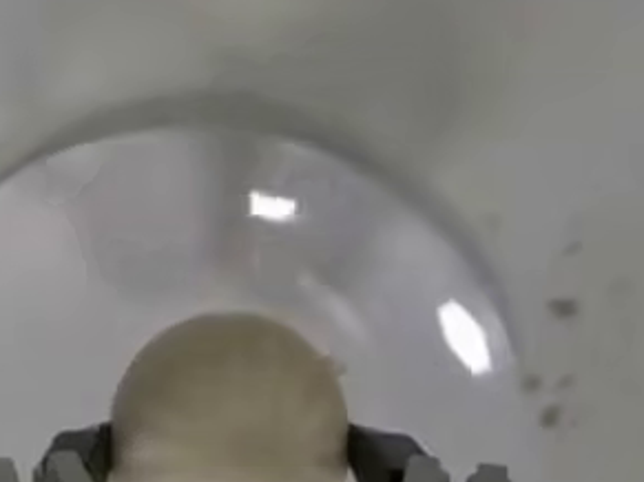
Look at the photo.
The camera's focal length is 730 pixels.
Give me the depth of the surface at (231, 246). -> Approx. 33.8 centimeters
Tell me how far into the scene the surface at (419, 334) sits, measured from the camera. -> Approx. 36.8 centimeters
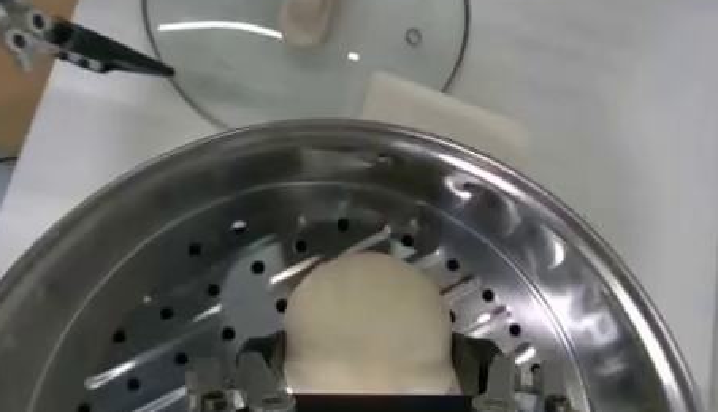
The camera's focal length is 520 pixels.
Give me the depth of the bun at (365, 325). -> Approx. 22.6 centimeters
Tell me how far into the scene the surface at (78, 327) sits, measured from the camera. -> Approx. 22.4 centimeters
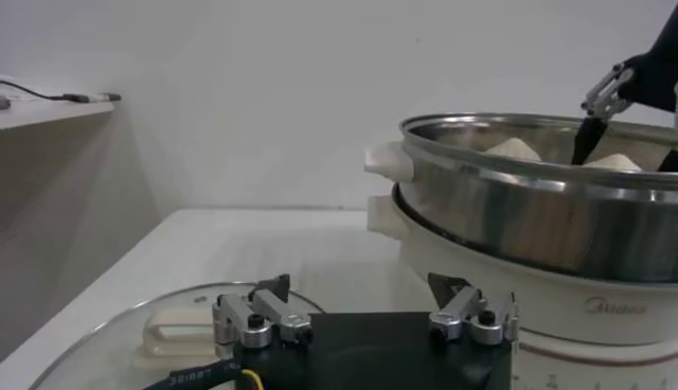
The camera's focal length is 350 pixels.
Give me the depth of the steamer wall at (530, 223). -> Approx. 23.2 centimeters
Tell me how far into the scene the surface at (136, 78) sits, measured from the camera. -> Approx. 62.2 centimeters
